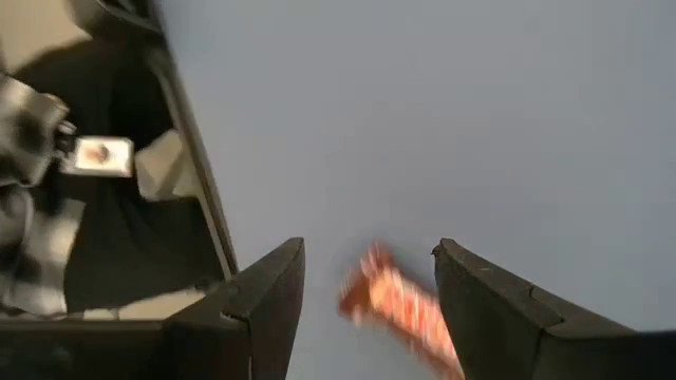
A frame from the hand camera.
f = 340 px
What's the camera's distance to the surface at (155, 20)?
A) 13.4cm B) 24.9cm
B
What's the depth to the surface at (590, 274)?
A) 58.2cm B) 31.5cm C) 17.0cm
C
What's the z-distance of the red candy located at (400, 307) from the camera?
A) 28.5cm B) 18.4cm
B
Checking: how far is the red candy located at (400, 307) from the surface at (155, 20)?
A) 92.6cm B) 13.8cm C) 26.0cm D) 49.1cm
C
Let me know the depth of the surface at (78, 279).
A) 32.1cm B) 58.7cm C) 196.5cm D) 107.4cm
B
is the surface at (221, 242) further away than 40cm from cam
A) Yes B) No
B
